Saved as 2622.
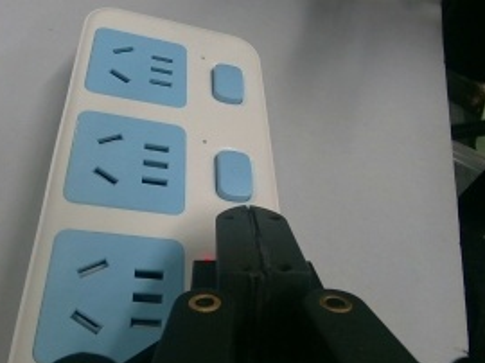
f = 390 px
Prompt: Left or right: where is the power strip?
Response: left

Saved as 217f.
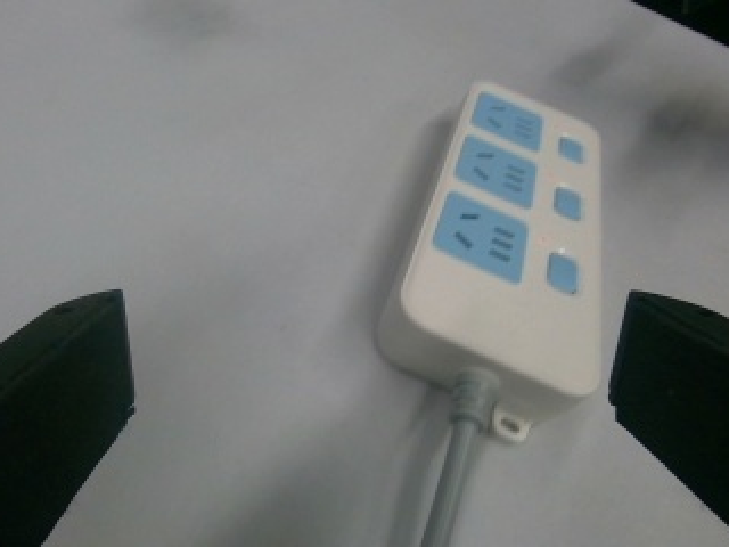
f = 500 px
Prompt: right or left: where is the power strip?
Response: right

